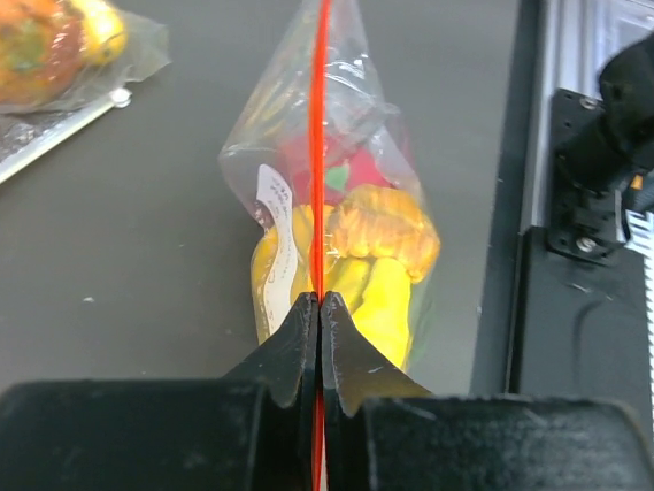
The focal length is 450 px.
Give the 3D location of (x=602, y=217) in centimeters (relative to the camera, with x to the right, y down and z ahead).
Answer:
(26.2, -2.6, 42.9)

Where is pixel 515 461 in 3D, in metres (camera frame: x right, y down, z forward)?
(0.013, 0.015, 0.031)

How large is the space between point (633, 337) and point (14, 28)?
52.9 centimetres

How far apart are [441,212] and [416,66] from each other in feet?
0.574

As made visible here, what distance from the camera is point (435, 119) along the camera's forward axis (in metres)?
0.458

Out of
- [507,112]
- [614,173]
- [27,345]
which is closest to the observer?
[27,345]

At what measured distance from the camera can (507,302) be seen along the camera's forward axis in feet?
1.316

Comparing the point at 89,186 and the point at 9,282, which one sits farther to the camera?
the point at 89,186

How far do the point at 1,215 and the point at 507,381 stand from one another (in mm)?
425

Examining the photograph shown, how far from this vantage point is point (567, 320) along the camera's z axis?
391 mm

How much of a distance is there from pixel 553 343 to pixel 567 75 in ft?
1.044

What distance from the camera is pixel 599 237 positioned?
1.367ft

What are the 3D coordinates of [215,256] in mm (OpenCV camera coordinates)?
(-90, 9, 361)

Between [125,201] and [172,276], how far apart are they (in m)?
0.077

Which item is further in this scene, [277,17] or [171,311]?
[277,17]

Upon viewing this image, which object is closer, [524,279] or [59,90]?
[59,90]

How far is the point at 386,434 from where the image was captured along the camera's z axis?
3.2 centimetres

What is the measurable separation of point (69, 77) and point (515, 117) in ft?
1.393

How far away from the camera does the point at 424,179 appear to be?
0.427 m

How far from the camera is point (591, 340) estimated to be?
38.6cm

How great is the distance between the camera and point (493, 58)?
20.04 inches

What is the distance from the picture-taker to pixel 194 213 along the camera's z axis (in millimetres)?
371

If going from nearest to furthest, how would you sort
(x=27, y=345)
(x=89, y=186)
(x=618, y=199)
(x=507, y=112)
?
1. (x=27, y=345)
2. (x=89, y=186)
3. (x=618, y=199)
4. (x=507, y=112)
